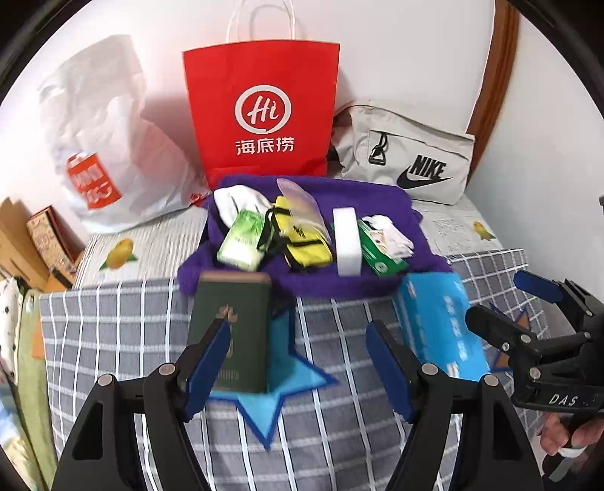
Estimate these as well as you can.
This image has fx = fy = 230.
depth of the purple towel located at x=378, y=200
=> 402 millimeters.
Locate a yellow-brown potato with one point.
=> No yellow-brown potato in view, so I can't say.
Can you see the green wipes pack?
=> Yes
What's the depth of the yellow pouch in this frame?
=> About 302 millimeters.
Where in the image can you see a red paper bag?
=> x=264, y=113
